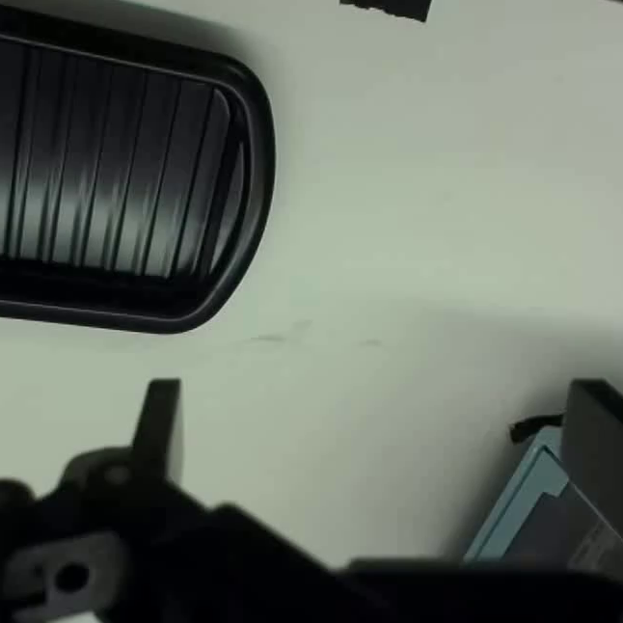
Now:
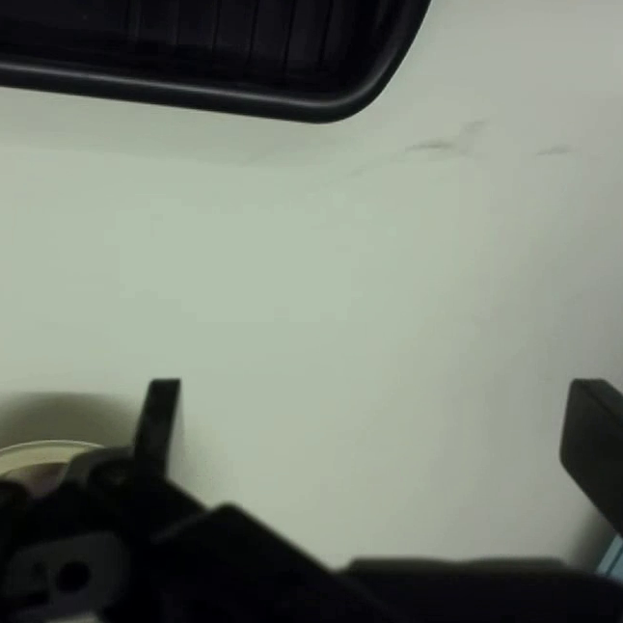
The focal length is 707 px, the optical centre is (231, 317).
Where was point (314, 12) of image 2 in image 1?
[168, 245]
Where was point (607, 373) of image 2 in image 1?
[414, 506]
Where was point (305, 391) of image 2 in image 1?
hidden
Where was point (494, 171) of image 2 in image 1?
[318, 358]
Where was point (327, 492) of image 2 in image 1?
hidden
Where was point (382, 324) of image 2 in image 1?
[226, 469]
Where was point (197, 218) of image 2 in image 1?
[67, 390]
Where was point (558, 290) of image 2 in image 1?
[373, 445]
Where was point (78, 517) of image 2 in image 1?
on the gripper
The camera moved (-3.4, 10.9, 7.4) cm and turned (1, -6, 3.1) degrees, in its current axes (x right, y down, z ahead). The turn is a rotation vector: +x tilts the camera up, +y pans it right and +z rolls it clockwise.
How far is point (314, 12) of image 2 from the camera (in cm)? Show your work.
Match in image 1: (168, 245)
Lens distortion: small
With the camera's turn undone = (168, 245) rotated by (-1, 6, -3.1) degrees = (239, 259)
Disparity in y = 259 - 12 = 247 px
Pixels from centre = 259 - 317 = -58 px
Depth = (focal length × move down - pixels from centre × move ahead) / disparity = (707 × 10.9 - (-58) × 7.4) / 247 = (7706.3 - (-429.2)) / 247 = 8135.5 / 247 = 32.9 cm
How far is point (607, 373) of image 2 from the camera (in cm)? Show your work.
Match in image 1: (414, 506)
Lens distortion: small
With the camera's turn undone = (414, 506) rotated by (-1, 6, -3.1) degrees = (507, 513)
Disparity in y = 513 - 373 = 140 px
Pixels from centre = 513 - 317 = 196 px
Depth = (focal length × move down - pixels from centre × move ahead) / disparity = (707 × 10.9 - 196 × 7.4) / 140 = (7706.3 - 1450.4) / 140 = 6255.9 / 140 = 44.7 cm
